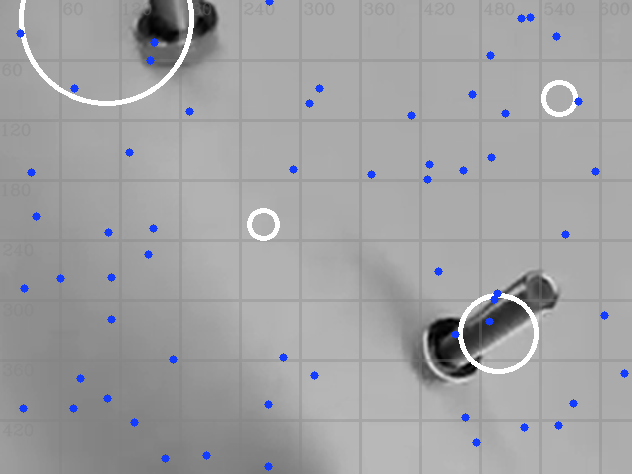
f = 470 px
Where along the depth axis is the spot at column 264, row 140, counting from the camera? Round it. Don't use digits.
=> Seventeen centimetres.
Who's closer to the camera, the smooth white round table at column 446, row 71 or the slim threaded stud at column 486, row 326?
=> The slim threaded stud.
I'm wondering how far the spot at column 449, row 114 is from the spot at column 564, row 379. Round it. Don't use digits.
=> Eleven centimetres.
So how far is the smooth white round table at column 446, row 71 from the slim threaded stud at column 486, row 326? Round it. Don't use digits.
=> Fourteen centimetres.
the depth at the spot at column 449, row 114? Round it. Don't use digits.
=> Nineteen centimetres.
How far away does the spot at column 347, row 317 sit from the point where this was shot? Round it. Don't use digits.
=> Fourteen centimetres.
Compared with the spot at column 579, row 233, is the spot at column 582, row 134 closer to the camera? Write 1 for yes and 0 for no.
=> 0
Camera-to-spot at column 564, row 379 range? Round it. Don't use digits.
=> Fourteen centimetres.
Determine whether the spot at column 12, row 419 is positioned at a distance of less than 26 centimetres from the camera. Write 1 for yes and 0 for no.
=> 1
